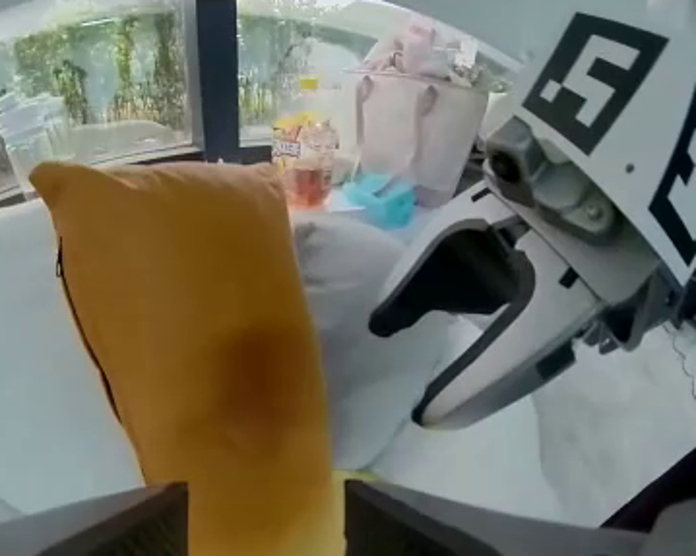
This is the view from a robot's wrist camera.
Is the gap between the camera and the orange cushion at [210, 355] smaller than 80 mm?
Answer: no
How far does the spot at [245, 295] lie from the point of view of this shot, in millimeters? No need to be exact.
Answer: 194
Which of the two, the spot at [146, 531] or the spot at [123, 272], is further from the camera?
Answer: spot at [123, 272]
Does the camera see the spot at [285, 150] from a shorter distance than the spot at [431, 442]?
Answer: no
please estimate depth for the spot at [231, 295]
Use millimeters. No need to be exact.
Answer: 187
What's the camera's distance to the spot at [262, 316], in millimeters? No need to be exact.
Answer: 203
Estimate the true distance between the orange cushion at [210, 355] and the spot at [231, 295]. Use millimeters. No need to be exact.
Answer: 44
